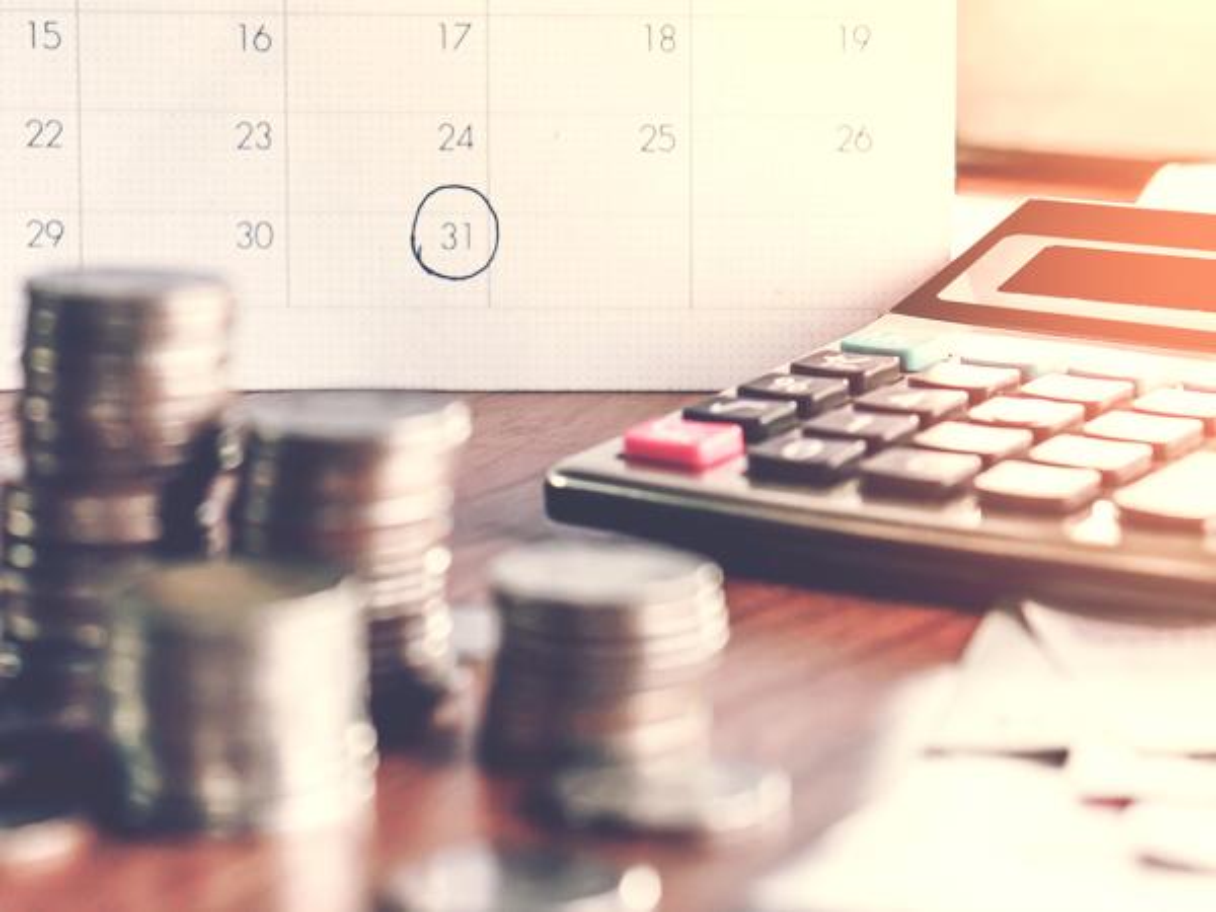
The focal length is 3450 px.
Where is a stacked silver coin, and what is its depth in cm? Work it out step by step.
Position in the image: (363, 521)
Opposite edges: (315, 396), (436, 704)
Size in pixels = √((436 − 315)² + (704 − 396)²) = 331 px
True size ≈ 3.4 cm
Distance from the camera = focal length × true size / size in pixels = 3450 × 3.4 / 331 = 35.4 cm
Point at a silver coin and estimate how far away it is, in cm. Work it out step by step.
Position in the image: (675, 797)
Opposite edges: (554, 797), (791, 797)
Size in pixels = 791 − 554 = 237 px
True size ≈ 2.3 cm
Distance from the camera = focal length × true size / size in pixels = 3450 × 2.3 / 237 = 33.5 cm
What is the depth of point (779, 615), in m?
0.407
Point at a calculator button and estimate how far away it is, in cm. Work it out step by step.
Position in the image: (919, 473)
Opposite edges: (862, 473), (981, 467)
Size in pixels = √((981 − 862)² + (473 − 467)²) = 119 px
True size ≈ 1.5 cm
Distance from the camera = focal length × true size / size in pixels = 3450 × 1.5 / 119 = 43.5 cm
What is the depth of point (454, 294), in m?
0.539
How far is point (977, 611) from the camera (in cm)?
40.6
